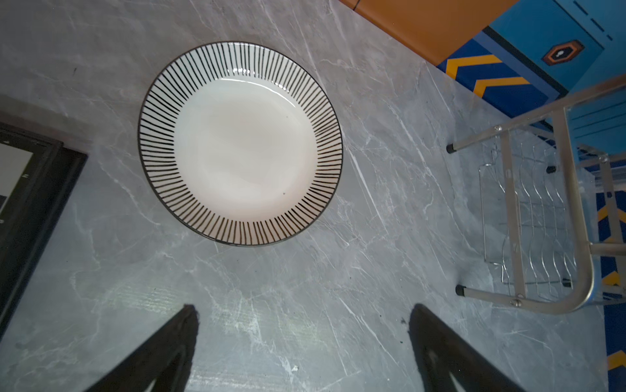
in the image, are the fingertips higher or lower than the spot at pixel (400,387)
Higher.
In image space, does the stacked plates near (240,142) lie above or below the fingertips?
Above.
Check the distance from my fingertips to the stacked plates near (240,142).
220 millimeters.
